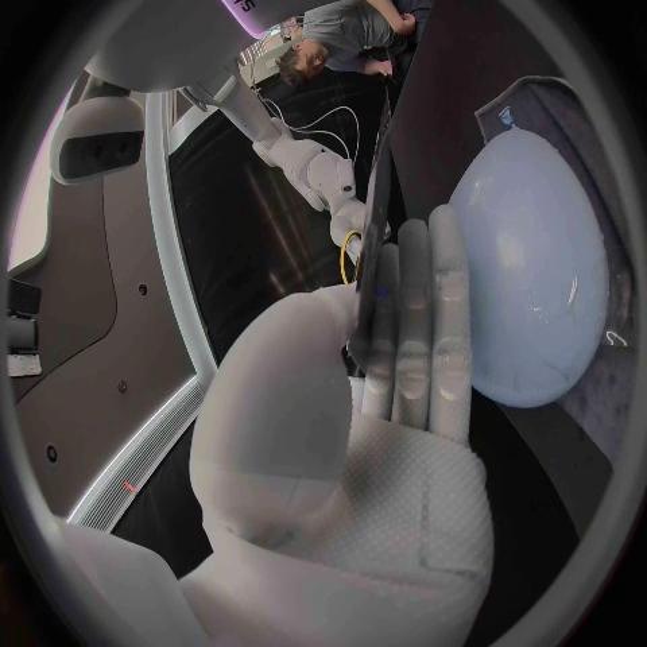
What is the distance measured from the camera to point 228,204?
1240mm

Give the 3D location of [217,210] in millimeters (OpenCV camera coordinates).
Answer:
(-921, -781, 1260)

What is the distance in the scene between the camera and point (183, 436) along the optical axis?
3.368 feet

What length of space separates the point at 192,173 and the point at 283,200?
101.8 centimetres

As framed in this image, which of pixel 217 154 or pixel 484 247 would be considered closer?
pixel 484 247

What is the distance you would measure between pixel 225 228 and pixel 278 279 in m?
0.60

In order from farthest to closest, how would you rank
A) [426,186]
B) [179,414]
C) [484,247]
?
[179,414]
[426,186]
[484,247]

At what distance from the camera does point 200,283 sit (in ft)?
4.63

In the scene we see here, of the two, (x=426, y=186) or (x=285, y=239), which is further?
(x=285, y=239)

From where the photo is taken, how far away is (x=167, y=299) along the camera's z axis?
1172 millimetres

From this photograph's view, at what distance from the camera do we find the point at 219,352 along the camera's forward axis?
4.982 ft

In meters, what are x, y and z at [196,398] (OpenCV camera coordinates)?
(-1.078, 0.478, 1.230)

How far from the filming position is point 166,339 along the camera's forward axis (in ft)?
3.63

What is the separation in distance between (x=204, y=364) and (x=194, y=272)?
26.93 inches

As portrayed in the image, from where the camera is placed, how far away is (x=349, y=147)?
1.04m

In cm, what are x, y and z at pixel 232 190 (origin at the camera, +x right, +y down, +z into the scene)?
(-76.9, -88.8, 121.4)

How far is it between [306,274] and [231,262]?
2.132 ft

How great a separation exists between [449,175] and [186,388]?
177.9cm

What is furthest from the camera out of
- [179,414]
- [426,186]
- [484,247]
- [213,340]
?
[213,340]

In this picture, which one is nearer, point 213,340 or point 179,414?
point 179,414

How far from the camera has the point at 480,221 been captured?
0.10 meters

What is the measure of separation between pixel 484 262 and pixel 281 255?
132.4cm

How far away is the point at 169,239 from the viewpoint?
124.0 cm
